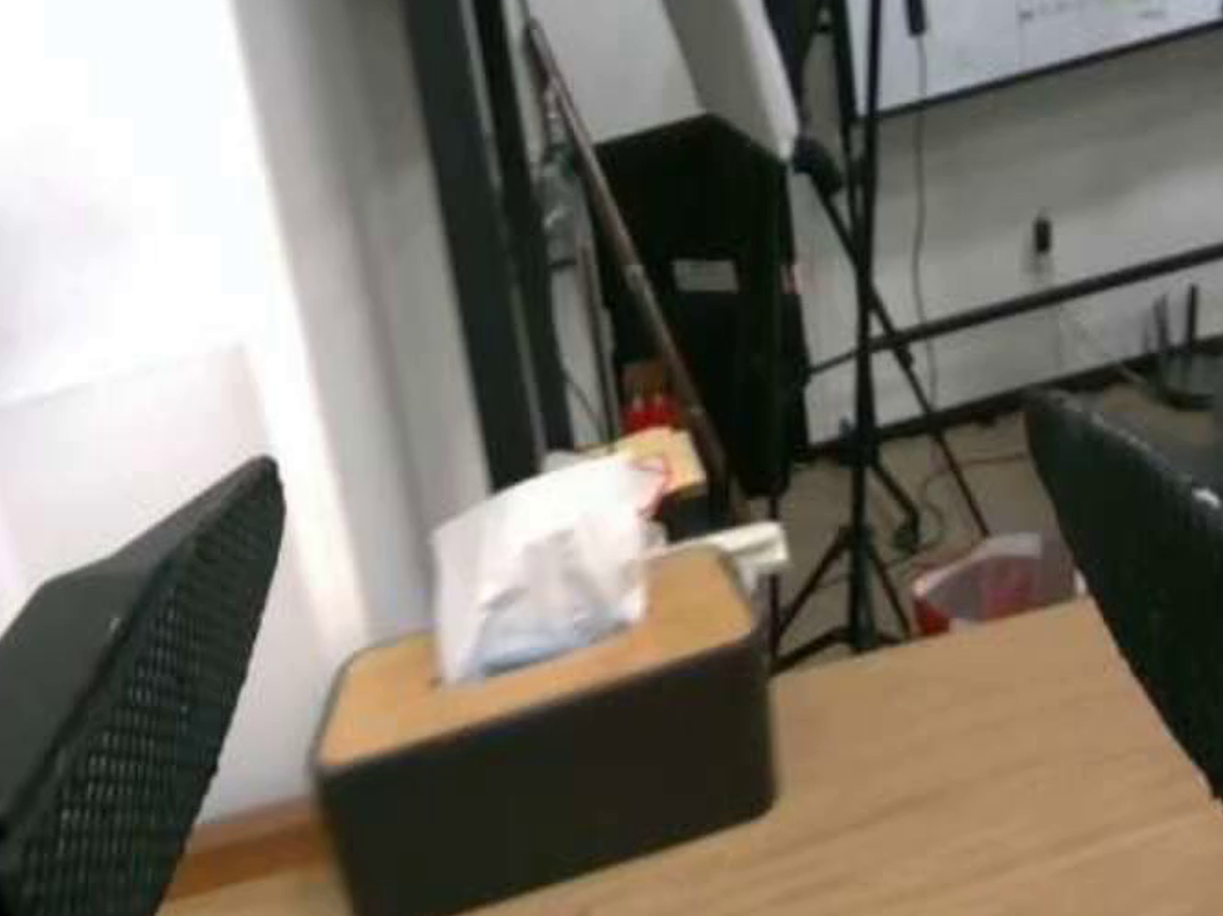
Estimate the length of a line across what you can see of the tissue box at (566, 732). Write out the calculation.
True size ~ 23.8 cm
Opposite edges: (321, 814), (768, 666)
Size in pixels = sqrt((768 - 321)**2 + (814 - 666)**2) = 471 px
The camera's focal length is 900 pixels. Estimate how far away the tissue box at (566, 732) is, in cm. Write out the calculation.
Distance = focal length * true size / size in pixels = 900 * 23.8 / 471 = 45.5 cm
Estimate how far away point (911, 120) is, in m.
2.442
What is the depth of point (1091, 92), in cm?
242.3
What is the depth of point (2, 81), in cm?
45.9
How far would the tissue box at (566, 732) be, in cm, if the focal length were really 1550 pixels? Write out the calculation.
Distance = focal length * true size / size in pixels = 1550 * 23.8 / 471 = 78.3 cm
